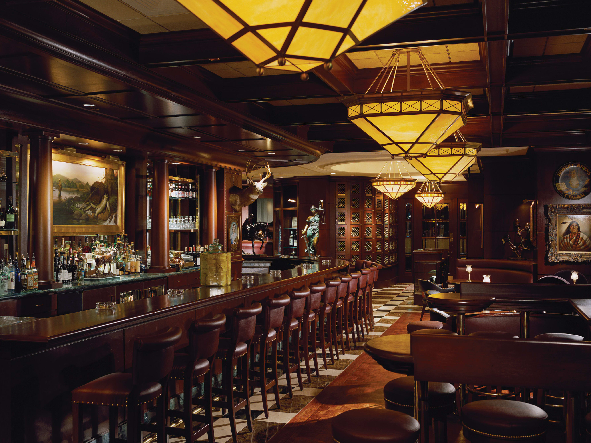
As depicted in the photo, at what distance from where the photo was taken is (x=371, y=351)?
3336 mm

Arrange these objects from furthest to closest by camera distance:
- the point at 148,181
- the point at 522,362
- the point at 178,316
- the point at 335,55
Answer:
the point at 148,181 > the point at 178,316 > the point at 522,362 > the point at 335,55

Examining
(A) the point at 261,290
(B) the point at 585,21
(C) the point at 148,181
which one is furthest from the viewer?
(C) the point at 148,181

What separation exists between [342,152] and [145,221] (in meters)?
3.99

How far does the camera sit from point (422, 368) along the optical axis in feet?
9.12

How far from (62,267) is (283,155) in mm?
4206

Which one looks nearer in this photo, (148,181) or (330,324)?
(330,324)

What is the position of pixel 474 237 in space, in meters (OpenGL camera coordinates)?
(4.64, -0.42, -13.18)

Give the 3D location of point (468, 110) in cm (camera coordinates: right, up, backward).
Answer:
(133, 86, -391)

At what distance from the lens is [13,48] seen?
345 cm

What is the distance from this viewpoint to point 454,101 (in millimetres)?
3725

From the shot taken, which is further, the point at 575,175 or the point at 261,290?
the point at 575,175

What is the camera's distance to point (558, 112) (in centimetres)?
664

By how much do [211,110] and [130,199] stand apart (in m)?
2.73

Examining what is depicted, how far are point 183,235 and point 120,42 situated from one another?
5.08 m

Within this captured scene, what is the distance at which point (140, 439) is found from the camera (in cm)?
309

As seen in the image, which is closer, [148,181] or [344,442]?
[344,442]

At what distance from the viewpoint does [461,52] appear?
4.93m

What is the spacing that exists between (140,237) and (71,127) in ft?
7.61

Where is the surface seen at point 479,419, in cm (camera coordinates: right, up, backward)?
(97, -105, -269)

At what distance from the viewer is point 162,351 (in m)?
2.91

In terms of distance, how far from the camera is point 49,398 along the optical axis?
292 centimetres

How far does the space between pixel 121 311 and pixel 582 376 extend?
2.87 meters
